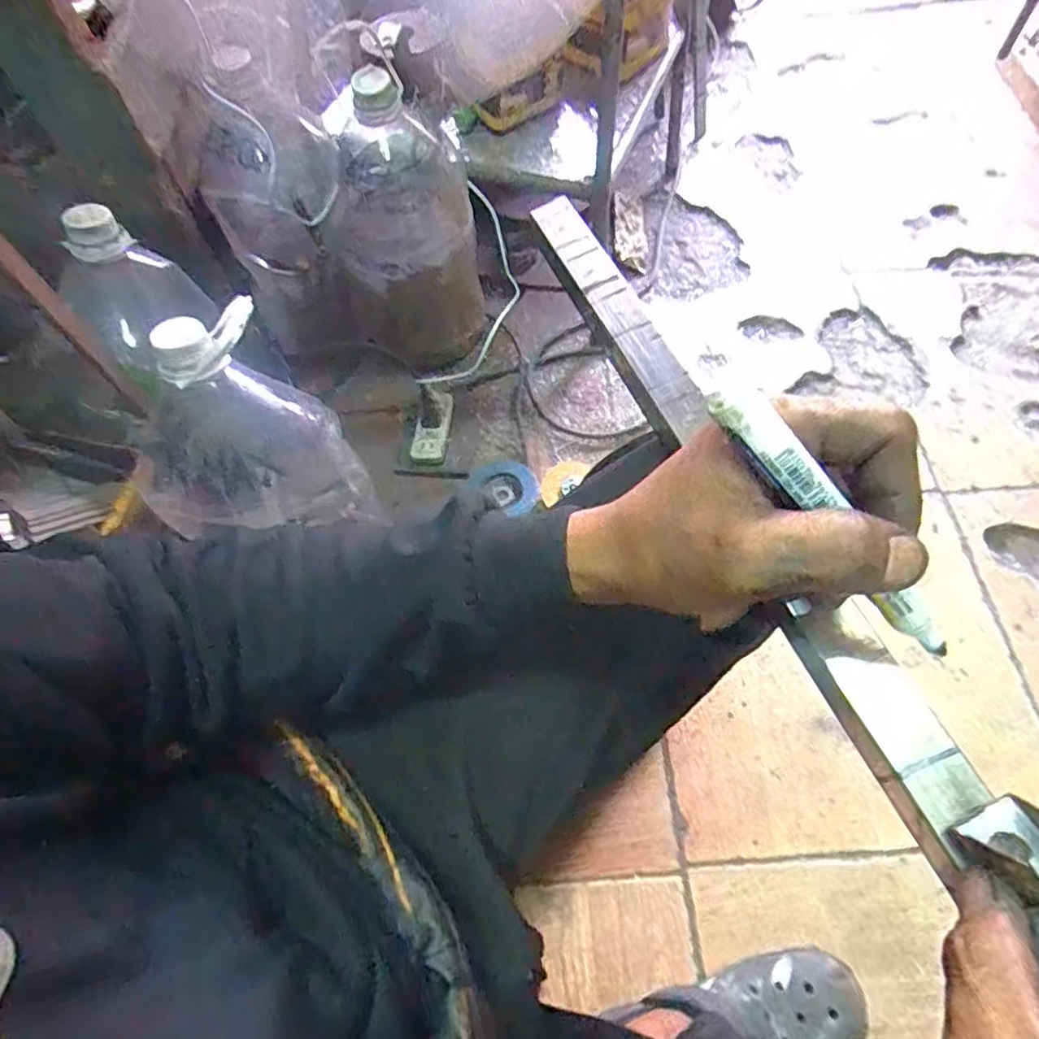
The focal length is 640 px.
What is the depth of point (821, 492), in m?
0.20
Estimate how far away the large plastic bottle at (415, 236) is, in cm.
77.5
